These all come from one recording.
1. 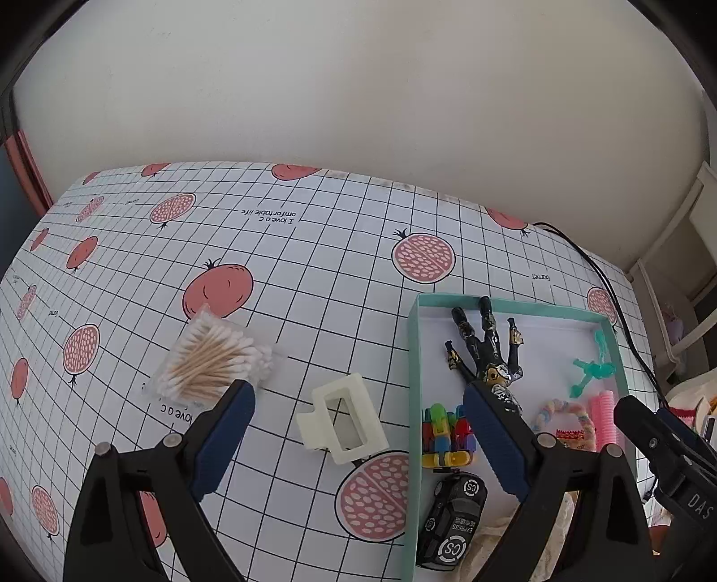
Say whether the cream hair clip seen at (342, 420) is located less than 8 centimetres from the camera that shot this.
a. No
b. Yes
a

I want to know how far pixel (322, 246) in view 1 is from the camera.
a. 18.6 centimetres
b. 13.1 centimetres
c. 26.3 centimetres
c

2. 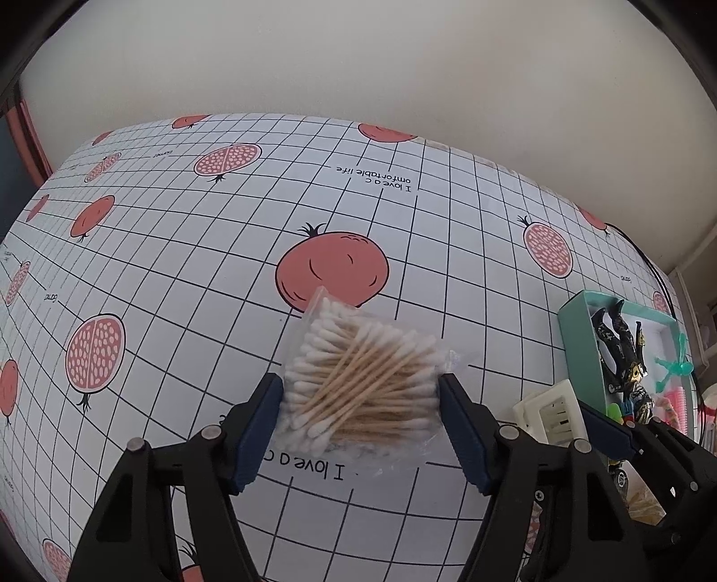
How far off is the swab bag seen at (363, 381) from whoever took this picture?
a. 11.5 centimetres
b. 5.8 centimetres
a

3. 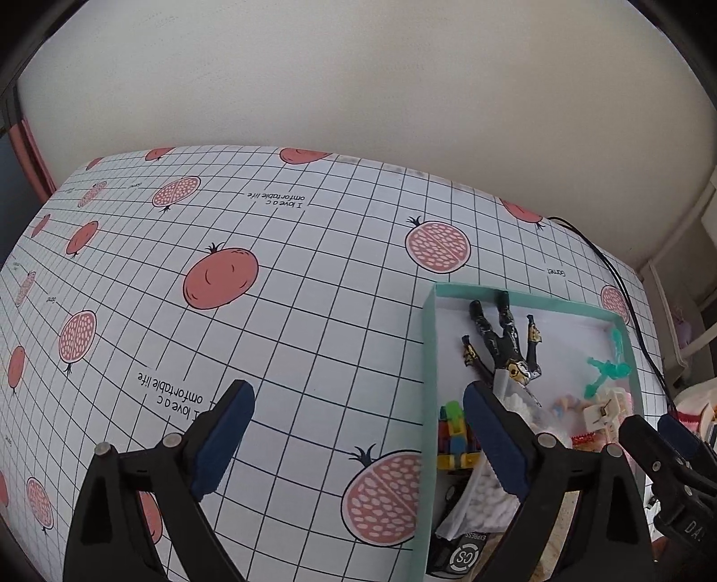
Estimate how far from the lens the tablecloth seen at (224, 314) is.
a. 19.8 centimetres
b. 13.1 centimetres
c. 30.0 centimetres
a

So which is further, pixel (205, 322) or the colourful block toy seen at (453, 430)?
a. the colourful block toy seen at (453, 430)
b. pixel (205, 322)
b

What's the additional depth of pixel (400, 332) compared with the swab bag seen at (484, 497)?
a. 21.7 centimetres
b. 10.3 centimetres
b

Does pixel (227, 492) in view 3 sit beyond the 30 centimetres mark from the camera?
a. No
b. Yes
a

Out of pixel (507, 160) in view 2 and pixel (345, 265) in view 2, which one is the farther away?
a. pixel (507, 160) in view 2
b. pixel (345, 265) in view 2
a

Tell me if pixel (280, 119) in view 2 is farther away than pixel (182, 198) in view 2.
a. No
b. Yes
b

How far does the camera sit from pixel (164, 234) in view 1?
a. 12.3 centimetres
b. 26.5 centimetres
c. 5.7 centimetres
b

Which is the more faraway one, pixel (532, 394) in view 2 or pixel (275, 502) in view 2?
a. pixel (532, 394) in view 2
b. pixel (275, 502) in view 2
a

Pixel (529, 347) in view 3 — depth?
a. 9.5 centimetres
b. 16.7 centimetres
b

